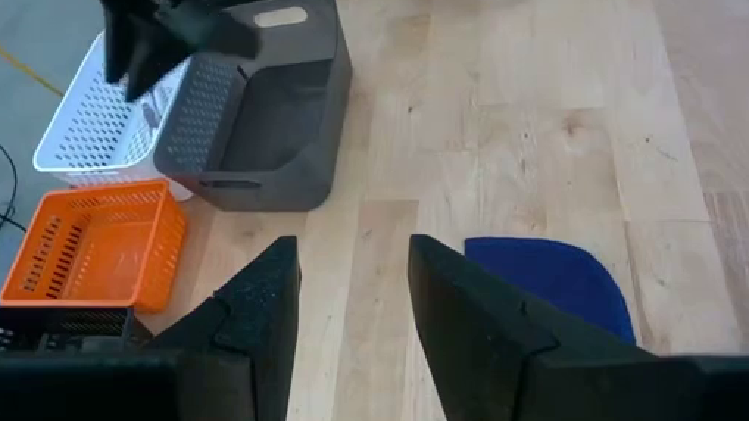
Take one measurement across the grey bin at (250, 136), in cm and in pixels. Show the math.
Actual size ≈ 15.2 cm
Opposite edges: (183, 84), (345, 114)
Size in pixels = √((345 − 183)² + (114 − 84)²) = 165 px
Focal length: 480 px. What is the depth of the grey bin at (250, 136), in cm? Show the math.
Depth = focal length × actual size / size in pixels = 480 × 15.2 / 165 = 44.2 cm
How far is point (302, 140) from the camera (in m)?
0.454
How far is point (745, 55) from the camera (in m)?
0.345
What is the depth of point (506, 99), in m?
0.398
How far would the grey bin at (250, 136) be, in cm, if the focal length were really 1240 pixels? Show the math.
Depth = focal length × actual size / size in pixels = 1240 × 15.2 / 165 = 114.2 cm
